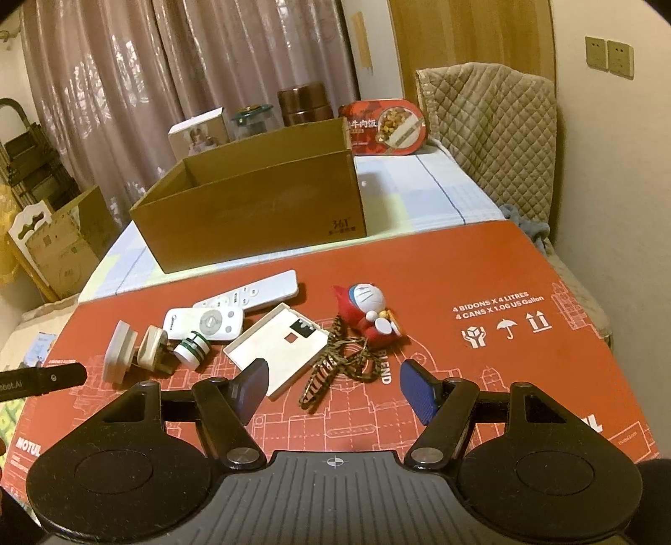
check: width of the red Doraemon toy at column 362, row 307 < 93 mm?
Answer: Yes.
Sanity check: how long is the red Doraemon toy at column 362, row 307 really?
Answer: 64 mm.
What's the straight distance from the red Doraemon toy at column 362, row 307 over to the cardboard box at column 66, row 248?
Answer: 1357 mm.
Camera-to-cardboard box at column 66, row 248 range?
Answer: 959 mm.
